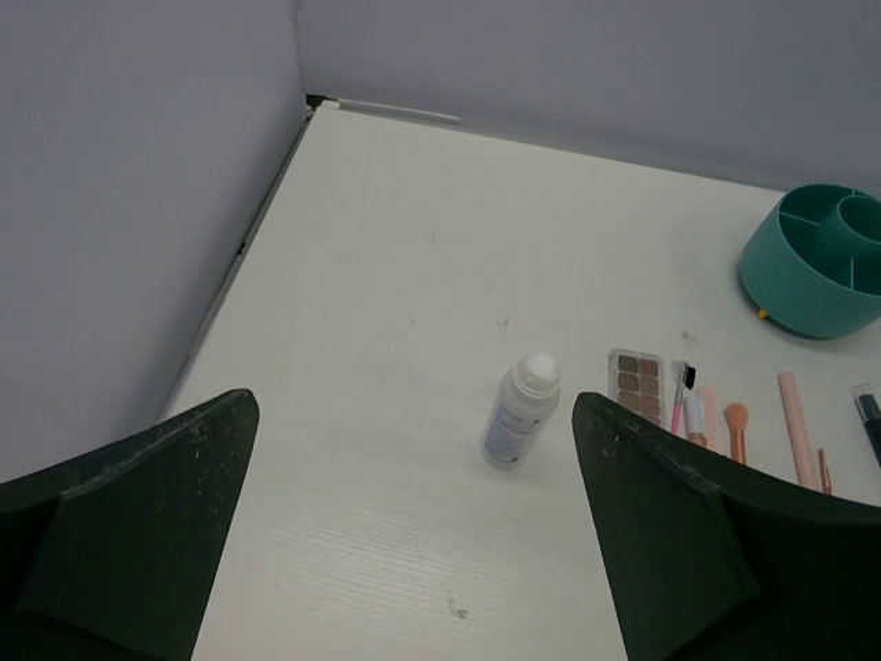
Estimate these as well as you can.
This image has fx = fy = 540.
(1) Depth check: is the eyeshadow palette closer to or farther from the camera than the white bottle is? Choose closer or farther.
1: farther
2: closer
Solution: 1
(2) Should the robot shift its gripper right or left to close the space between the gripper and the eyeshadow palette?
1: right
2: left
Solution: 1
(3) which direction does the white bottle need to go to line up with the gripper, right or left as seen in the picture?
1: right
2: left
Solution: 2
